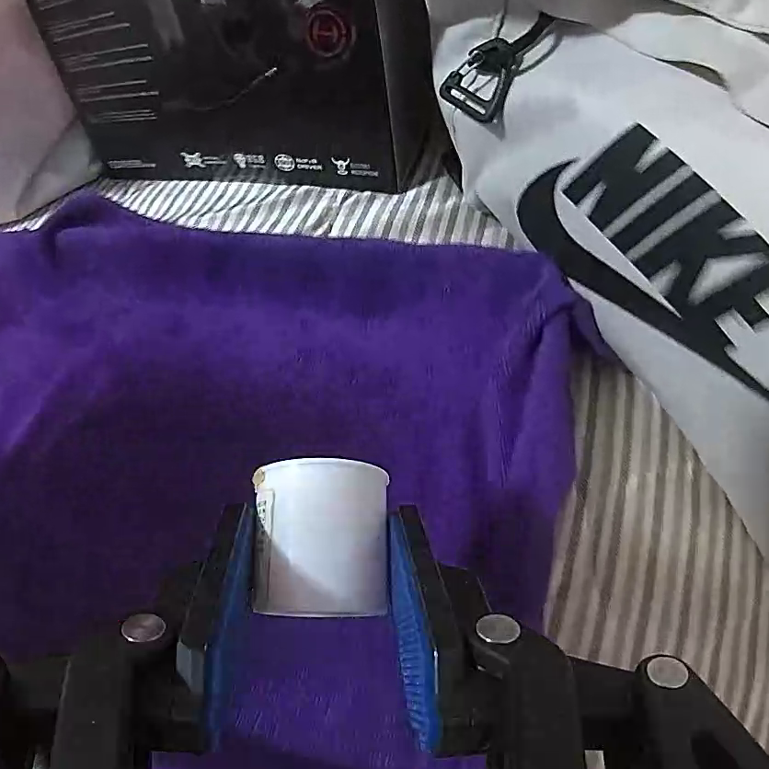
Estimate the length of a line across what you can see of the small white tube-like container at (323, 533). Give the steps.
Actual size ≈ 3.1 cm
Opposite edges: (320, 458), (320, 618)
Size in pixels = 618 - 458 = 160 px
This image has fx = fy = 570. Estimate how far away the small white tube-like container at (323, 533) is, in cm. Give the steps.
Depth = focal length × actual size / size in pixels = 570 × 3.1 / 160 = 11.0 cm
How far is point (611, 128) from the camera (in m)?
0.158
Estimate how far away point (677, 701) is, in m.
0.055
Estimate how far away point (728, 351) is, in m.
0.139
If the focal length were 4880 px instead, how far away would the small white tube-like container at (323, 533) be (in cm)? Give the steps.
Depth = focal length × actual size / size in pixels = 4880 × 3.1 / 160 = 94.5 cm
